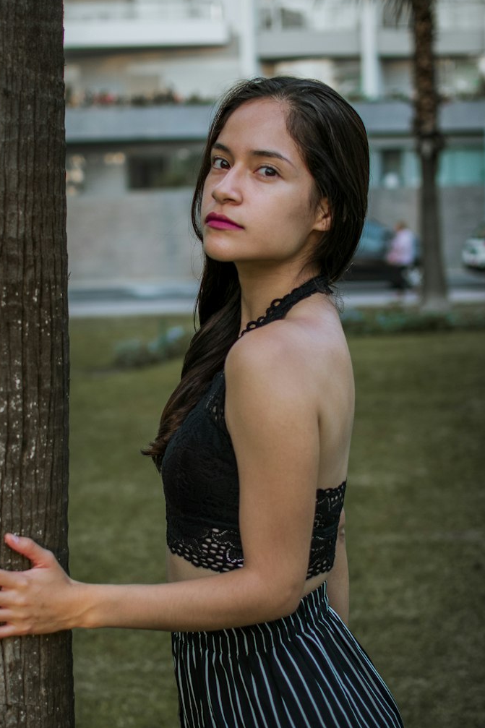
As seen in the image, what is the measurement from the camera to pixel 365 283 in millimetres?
30056

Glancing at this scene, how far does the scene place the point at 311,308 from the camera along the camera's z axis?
1924mm

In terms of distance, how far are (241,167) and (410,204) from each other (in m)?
35.7

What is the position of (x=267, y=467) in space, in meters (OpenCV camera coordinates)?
(0.03, 0.14, 1.72)

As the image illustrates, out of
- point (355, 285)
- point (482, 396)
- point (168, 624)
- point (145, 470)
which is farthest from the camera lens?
point (355, 285)

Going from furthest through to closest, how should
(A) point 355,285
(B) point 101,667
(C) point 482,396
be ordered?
(A) point 355,285 > (C) point 482,396 > (B) point 101,667

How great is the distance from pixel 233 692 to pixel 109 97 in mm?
37984

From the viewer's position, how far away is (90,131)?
1517 inches

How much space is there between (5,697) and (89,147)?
3864 cm

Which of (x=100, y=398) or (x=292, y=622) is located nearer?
(x=292, y=622)

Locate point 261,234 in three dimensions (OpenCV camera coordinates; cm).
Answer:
(3, -19, 189)

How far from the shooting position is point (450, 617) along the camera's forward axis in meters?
5.60

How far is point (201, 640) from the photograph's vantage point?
1974mm

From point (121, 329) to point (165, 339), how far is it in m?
3.94

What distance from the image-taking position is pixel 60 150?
1.96 metres

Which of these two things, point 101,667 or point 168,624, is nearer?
point 168,624

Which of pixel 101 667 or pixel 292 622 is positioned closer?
pixel 292 622

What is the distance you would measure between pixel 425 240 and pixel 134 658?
16622 mm

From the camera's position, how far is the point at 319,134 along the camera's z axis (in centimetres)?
191

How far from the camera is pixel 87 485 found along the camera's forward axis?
8679mm

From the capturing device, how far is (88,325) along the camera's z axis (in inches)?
850

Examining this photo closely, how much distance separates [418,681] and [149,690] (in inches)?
39.8

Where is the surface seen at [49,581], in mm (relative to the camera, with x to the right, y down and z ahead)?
(-268, 302, 1789)
